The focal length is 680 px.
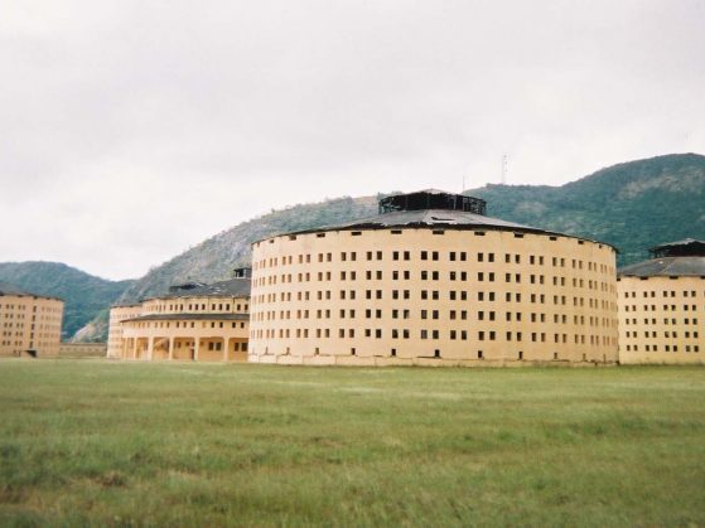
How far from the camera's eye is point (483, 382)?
1380 inches

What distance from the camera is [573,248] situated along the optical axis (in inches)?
2682

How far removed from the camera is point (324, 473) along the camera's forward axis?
11296 millimetres

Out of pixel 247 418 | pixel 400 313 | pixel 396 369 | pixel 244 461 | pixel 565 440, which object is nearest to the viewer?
pixel 244 461

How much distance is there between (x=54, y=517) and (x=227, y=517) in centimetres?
207

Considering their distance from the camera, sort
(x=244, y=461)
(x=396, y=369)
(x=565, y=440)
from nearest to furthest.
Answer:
(x=244, y=461)
(x=565, y=440)
(x=396, y=369)

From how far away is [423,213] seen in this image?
7485 cm

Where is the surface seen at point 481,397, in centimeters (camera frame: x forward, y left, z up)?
(2491, -478, -497)

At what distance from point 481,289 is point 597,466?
51.9 metres

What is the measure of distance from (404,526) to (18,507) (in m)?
5.01

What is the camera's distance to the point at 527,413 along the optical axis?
19.4 m

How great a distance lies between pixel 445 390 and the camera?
29.0 meters

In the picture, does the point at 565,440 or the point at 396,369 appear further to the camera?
the point at 396,369

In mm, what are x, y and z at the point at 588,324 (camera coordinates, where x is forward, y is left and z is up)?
(68307, -24190, -6224)

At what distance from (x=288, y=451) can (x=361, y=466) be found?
1.86 metres

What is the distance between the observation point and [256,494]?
9.79 m

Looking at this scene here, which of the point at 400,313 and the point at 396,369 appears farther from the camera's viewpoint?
the point at 400,313

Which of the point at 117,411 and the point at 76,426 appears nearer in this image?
the point at 76,426

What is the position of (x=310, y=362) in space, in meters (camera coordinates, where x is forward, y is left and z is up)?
(64.92, 3.95, -9.43)

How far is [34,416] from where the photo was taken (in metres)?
17.6

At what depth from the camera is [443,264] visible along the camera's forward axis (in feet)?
208

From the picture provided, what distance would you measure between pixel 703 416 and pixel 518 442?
797cm

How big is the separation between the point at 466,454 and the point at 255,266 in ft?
215
